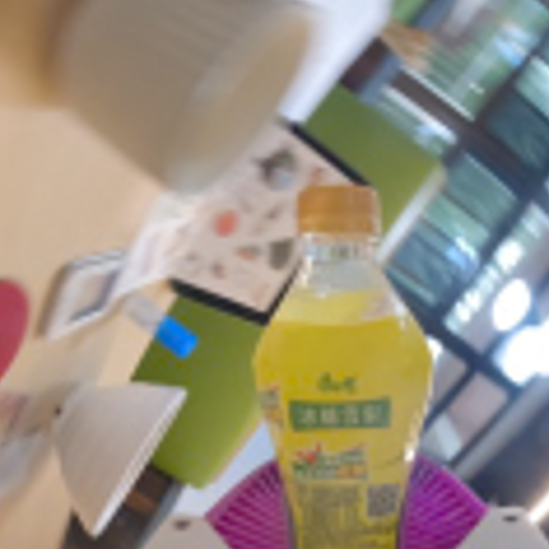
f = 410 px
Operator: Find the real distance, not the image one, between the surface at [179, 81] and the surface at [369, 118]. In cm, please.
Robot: Roughly 104.3 cm.
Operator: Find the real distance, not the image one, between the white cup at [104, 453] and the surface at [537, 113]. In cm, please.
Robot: Roughly 320.1 cm.
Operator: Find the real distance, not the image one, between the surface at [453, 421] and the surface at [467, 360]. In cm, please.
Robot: Roughly 62.6 cm.
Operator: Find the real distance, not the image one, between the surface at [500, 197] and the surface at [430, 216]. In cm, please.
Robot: Roughly 55.6 cm.
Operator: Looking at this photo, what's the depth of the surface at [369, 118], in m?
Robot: Roughly 1.034 m.
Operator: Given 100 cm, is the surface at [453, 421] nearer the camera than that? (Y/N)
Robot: N.
